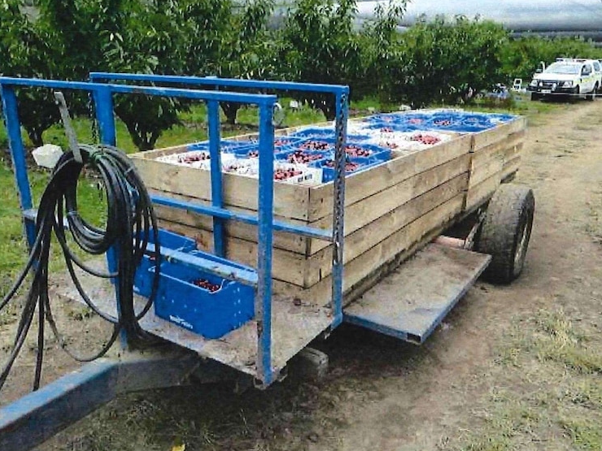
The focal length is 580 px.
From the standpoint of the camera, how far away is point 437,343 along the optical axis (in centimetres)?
383

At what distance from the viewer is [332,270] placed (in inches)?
111

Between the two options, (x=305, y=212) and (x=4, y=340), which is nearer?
(x=305, y=212)

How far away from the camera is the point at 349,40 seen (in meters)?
10.0

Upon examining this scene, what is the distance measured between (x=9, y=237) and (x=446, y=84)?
13047 mm

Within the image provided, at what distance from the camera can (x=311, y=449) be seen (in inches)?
110

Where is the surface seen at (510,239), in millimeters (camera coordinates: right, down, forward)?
(1545, 102, 4334)

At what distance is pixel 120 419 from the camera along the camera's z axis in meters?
2.95

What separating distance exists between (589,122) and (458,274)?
1476 centimetres

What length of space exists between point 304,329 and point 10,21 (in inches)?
256

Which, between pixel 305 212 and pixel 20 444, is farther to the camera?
pixel 305 212

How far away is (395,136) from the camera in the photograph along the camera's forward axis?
15.1ft

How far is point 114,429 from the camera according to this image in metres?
2.88

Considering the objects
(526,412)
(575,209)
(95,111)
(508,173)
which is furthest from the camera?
(575,209)

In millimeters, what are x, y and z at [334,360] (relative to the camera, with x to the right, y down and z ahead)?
(206, 827, 3579)

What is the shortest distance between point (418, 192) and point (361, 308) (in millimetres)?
976

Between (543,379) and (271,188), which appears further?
(543,379)

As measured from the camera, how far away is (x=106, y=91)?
231cm

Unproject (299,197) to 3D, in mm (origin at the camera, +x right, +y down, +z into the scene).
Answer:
(-6, -134, 2746)

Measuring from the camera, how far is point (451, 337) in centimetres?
391

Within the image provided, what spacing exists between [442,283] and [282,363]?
1624 millimetres

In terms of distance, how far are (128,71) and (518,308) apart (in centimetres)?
469

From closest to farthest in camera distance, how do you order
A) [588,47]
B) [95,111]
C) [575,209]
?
[95,111] → [575,209] → [588,47]
